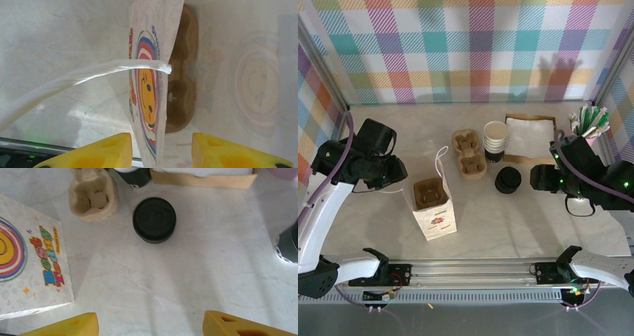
Measured against the claw, the carrier at [184, 91] lies right.
The forward offset of the carrier at [184, 91] from the gripper's fingertips along the tool axis is 22.9cm.
